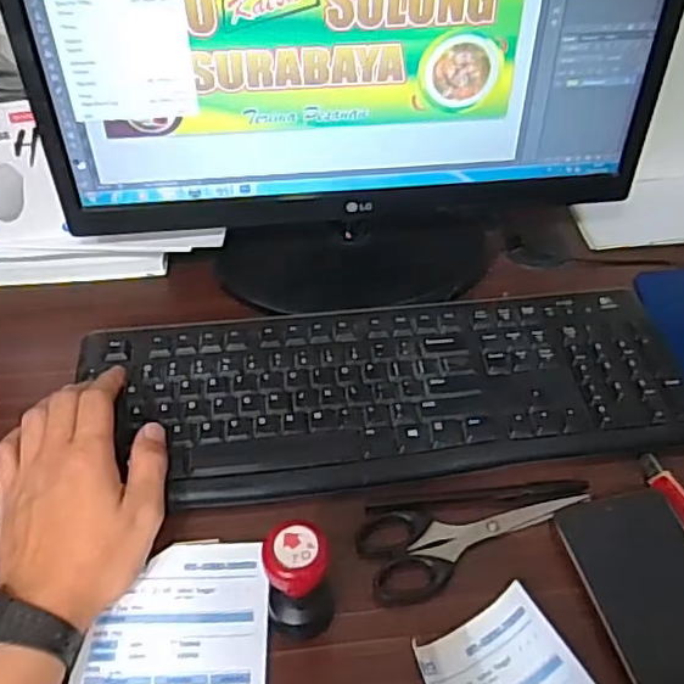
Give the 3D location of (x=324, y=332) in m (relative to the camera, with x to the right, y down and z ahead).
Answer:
(-0.014, -0.007, 0.557)

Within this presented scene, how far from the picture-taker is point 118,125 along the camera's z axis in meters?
0.49

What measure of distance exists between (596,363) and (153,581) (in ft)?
1.12

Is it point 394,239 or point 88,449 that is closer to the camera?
point 88,449

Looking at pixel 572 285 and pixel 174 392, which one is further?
pixel 572 285

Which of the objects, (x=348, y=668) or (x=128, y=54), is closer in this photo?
(x=348, y=668)

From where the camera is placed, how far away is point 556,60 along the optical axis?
1.629 ft

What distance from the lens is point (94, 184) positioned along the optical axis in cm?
52.5

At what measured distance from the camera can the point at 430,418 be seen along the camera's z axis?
500 millimetres

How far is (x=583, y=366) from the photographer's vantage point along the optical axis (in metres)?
0.54

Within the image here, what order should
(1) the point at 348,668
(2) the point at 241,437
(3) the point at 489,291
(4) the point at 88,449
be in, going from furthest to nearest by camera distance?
1. (3) the point at 489,291
2. (2) the point at 241,437
3. (4) the point at 88,449
4. (1) the point at 348,668

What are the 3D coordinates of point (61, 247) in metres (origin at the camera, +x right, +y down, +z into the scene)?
(-0.229, -0.077, 0.592)

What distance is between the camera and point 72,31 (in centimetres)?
45.0

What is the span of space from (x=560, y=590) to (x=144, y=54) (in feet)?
1.38

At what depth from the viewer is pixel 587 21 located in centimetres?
47.9

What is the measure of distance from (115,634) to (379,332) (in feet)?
0.90

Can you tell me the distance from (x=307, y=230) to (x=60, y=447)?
0.30 m

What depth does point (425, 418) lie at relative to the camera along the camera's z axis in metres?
0.50

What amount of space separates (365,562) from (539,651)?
112 millimetres

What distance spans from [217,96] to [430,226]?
0.774 feet

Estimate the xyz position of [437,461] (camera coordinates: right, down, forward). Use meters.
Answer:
(0.064, 0.080, 0.485)

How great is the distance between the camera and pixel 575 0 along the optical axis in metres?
0.47

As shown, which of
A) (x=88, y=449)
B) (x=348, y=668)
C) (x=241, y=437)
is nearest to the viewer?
(x=348, y=668)
